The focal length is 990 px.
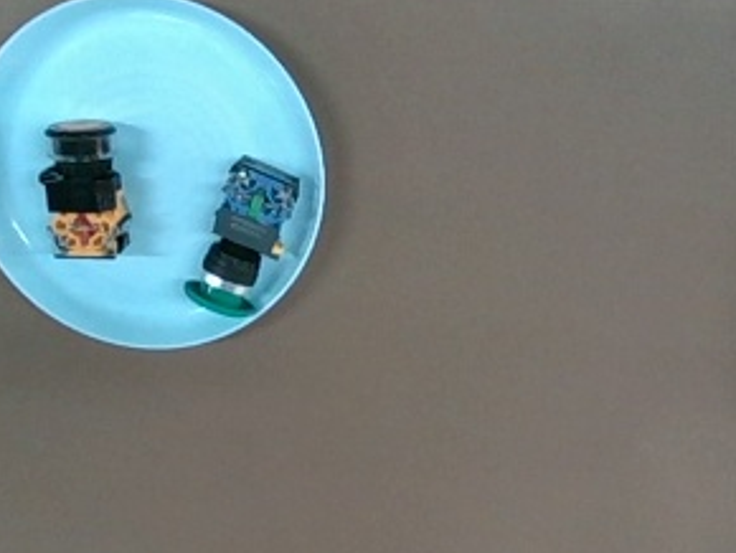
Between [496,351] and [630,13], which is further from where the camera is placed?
[496,351]

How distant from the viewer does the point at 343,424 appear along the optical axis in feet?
1.844

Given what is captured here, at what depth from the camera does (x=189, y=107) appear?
0.516 metres

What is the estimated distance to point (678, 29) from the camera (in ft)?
1.636

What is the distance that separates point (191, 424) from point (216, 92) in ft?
0.617

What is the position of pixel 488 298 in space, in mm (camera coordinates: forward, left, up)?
(540, -66, -12)

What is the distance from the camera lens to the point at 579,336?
21.42 inches

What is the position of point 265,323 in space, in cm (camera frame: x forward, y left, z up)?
(54.7, 5.7, -2.7)

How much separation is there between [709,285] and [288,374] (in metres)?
0.239

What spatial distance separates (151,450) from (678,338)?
308mm

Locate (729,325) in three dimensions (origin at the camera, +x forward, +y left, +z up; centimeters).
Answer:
(54.0, -20.2, -2.8)

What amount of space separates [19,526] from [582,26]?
42.8 centimetres

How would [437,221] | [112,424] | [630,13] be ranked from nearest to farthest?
[630,13]
[437,221]
[112,424]

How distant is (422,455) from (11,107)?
291 millimetres

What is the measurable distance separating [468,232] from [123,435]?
9.04 inches

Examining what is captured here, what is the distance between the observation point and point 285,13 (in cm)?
50.3

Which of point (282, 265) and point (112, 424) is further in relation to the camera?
point (112, 424)

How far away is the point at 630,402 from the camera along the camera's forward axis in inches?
21.82

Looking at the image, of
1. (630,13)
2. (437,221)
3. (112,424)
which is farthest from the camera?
(112,424)

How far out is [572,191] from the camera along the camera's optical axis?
522mm

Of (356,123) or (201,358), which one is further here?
(201,358)

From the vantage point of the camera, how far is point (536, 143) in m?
0.516

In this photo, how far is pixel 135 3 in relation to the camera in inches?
19.45
